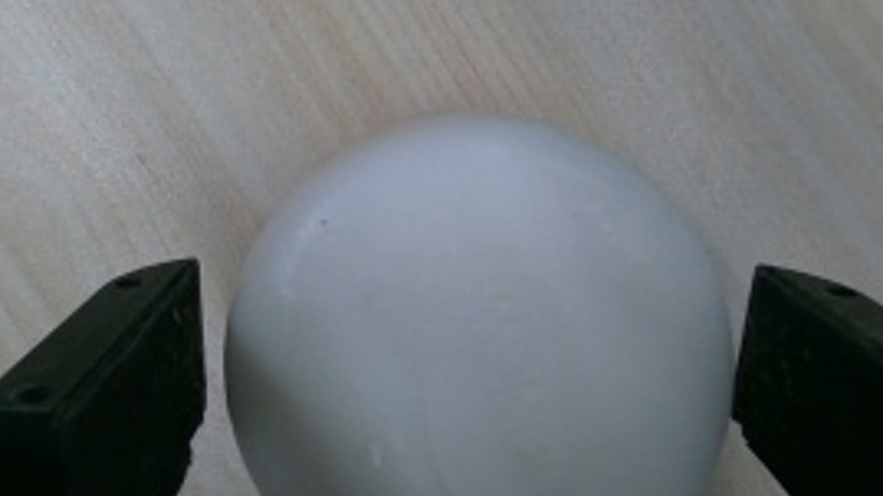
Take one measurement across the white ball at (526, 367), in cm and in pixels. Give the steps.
Actual span ≈ 6.3 cm
Edges: (228, 367), (730, 367)
Apparent span = 730 − 228 = 502 px
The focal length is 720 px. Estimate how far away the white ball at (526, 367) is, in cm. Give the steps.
Distance from the camera = focal length × actual span / apparent span = 720 × 6.3 / 502 = 9.0 cm
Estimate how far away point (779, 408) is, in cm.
8.4
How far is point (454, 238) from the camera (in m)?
0.085
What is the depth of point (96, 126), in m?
0.120
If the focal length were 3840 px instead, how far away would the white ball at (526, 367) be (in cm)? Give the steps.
Distance from the camera = focal length × actual span / apparent span = 3840 × 6.3 / 502 = 48.2 cm
